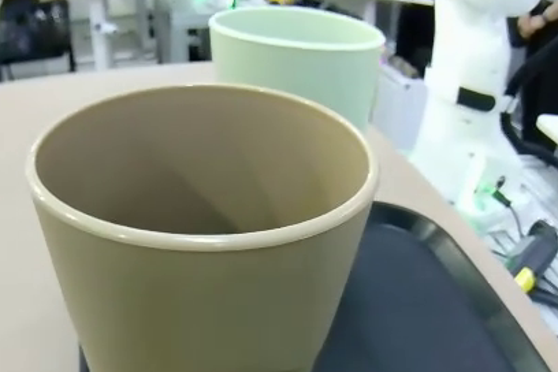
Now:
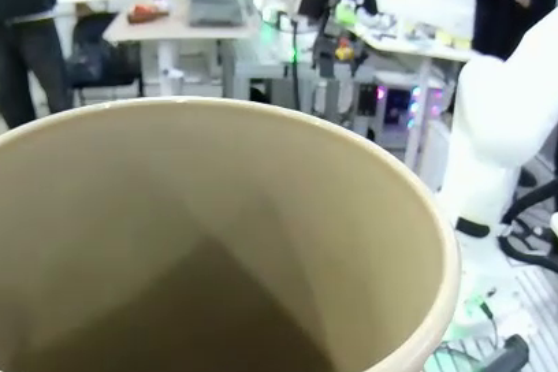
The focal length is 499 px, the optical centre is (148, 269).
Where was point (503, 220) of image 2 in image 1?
[508, 91]
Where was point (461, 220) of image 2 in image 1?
[463, 92]
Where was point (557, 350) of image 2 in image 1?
out of view
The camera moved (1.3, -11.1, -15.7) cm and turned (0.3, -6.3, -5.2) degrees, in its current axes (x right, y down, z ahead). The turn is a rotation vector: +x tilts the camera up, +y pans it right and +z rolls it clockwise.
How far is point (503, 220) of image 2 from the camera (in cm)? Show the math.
Match in image 1: (508, 91)
Lens distortion: too large to triangulate
Depth by eye ≈ 61.2 cm
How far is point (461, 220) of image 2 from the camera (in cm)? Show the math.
Match in image 1: (463, 92)
Lens distortion: too large to triangulate
Depth by eye ≈ 62.2 cm
